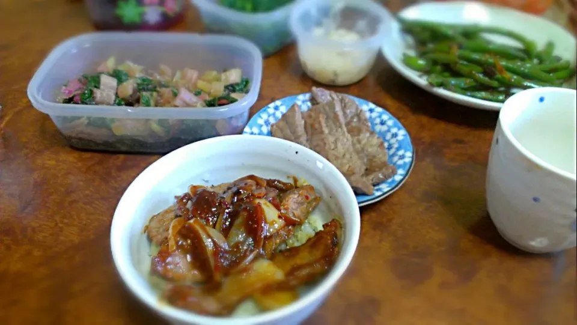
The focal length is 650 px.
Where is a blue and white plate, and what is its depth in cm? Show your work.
Position in the image: (377, 124)
Edge pixels: (264, 107), (412, 159)
Apparent size = √((412 − 264)² + (159 − 107)²) = 157 px
True size ≈ 10.5 cm
Distance = focal length × true size / apparent size = 650 × 10.5 / 157 = 43.5 cm
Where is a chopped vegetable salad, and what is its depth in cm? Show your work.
Position in the image: (155, 87)
Edge pixels: (64, 87), (249, 87)
Apparent size = 249 − 64 = 185 px
True size ≈ 12.9 cm
Distance = focal length × true size / apparent size = 650 × 12.9 / 185 = 45.3 cm
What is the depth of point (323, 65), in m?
0.493
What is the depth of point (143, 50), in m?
0.495
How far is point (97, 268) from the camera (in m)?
0.364
